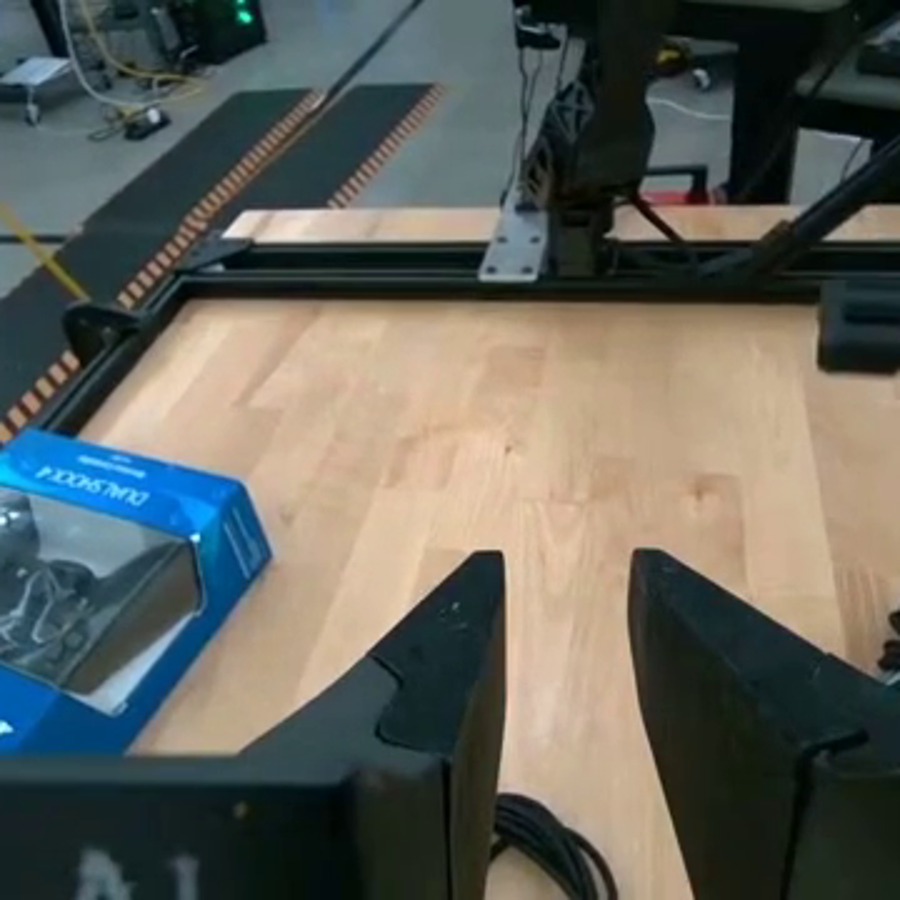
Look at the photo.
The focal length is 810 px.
Q1. What's the left-right and up-down distance between where the gripper is pointing and the blue box at [6, 603] in mm?
A1. 256 mm to the left and 155 mm down

Q2. Would the gripper still be short of the blue box at [6, 603] after advancing 140 mm in the direction it points? (yes/no)
A2. yes

